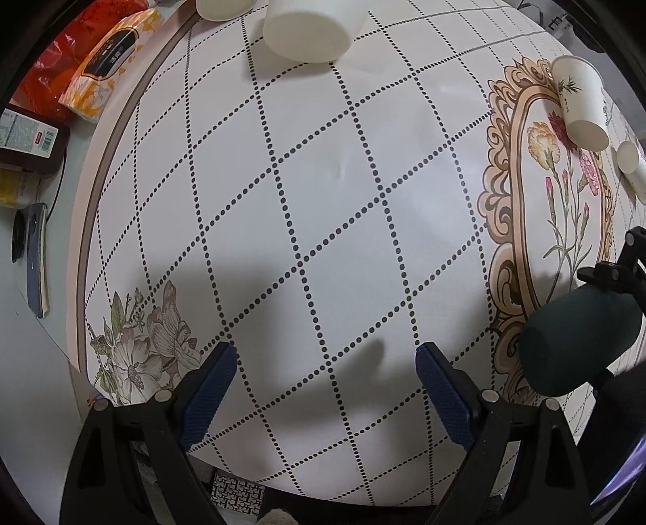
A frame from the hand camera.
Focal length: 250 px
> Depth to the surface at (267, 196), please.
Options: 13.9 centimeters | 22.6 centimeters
13.9 centimeters
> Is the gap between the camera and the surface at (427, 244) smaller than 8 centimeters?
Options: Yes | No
No
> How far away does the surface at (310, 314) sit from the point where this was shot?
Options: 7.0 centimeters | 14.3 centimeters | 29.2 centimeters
14.3 centimeters
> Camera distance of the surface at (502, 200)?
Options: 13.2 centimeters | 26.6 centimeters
13.2 centimeters
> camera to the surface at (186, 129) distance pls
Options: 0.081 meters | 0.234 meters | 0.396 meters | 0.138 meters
0.138 meters
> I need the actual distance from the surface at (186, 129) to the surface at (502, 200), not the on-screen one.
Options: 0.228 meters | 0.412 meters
0.228 meters
